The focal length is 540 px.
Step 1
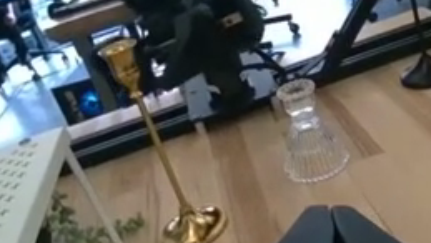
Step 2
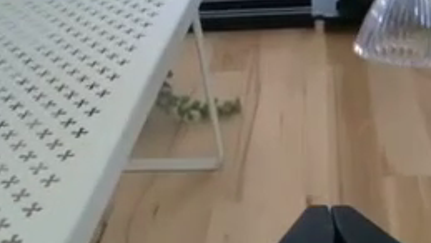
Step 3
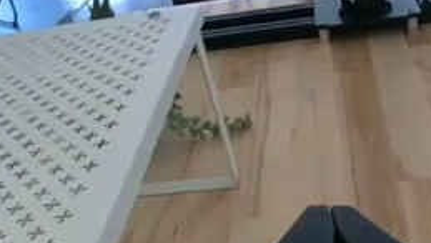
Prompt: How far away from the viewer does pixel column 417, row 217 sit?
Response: 382 mm

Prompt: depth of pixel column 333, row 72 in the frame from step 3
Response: 600 mm

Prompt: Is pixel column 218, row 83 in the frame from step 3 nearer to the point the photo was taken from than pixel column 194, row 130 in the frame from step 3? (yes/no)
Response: No

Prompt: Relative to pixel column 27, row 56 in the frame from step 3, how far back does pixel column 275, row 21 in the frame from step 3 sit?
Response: 337 mm

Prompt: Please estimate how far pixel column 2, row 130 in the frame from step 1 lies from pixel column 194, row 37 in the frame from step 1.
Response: 3192 mm

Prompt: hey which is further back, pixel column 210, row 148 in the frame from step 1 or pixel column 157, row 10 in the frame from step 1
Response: Pixel column 210, row 148 in the frame from step 1

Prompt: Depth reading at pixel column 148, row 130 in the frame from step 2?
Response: 534 mm

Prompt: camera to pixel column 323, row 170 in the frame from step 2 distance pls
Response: 442 mm

